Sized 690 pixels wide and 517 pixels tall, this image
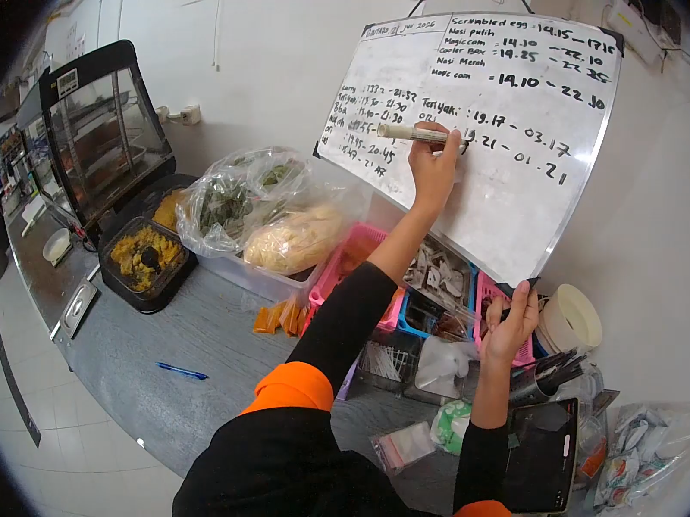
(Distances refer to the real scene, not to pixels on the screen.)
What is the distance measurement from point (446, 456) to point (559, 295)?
50.9 centimetres

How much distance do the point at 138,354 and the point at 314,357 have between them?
1.639 feet

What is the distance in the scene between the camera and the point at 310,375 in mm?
236

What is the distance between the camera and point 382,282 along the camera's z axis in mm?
319

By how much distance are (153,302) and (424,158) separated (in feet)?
2.25

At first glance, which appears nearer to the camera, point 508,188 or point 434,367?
point 508,188

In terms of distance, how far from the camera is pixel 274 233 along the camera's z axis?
514 millimetres

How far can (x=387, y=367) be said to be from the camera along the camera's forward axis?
0.54 m

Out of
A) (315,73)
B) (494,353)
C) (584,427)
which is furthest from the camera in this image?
(315,73)

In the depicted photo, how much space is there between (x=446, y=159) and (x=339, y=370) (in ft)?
0.91

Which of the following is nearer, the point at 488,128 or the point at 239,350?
the point at 488,128

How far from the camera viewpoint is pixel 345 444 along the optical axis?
414 mm

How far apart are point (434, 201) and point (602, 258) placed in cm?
91.9

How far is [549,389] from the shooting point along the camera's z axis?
0.40m

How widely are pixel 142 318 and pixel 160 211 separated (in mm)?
345

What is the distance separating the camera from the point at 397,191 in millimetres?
414

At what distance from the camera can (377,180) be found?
17.81 inches

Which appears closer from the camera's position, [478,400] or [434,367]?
[478,400]

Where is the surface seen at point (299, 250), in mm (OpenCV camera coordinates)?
(-86, -16, 497)

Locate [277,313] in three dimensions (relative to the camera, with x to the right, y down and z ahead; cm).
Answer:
(-14.7, 11.6, 55.1)

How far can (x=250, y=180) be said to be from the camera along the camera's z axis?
0.50m

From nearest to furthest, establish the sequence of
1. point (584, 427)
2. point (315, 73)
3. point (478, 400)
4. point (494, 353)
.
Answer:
point (494, 353)
point (478, 400)
point (584, 427)
point (315, 73)

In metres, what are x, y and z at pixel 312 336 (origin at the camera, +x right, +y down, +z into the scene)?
(-0.038, 0.090, 0.298)
